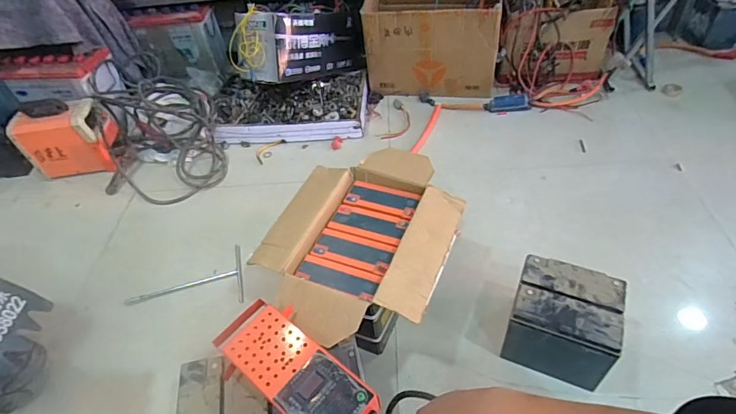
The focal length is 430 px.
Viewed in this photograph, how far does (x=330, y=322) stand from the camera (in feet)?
2.545

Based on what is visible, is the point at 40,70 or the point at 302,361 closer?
the point at 302,361

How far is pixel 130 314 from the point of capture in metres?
1.032

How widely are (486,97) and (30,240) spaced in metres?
1.463

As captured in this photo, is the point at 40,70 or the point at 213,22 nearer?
the point at 40,70

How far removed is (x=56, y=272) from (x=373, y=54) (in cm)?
110.4

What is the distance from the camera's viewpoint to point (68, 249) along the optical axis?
3.900ft

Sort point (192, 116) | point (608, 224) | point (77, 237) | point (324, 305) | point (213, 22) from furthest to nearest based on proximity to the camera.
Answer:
1. point (213, 22)
2. point (192, 116)
3. point (77, 237)
4. point (608, 224)
5. point (324, 305)

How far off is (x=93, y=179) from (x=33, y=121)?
0.227 m

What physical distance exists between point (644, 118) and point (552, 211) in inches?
17.73

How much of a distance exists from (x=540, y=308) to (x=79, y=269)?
112.8 centimetres

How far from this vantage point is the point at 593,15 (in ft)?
4.261

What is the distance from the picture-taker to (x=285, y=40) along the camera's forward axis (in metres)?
1.271

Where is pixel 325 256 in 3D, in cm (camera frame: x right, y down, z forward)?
(-8.8, 10.3, 89.2)

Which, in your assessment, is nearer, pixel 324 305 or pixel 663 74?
pixel 324 305

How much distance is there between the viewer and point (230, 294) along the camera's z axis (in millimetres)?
1049

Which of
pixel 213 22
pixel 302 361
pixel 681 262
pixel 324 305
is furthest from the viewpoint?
pixel 213 22

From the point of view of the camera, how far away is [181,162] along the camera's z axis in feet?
4.475

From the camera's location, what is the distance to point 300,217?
36.79 inches

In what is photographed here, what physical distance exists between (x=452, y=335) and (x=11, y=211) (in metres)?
1.370

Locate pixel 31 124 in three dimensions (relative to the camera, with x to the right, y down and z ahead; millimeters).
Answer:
(-994, -245, 1273)

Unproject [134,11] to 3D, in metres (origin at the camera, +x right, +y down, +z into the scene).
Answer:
(-0.841, -0.706, 1.555)

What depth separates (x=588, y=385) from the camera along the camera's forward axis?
2.695ft
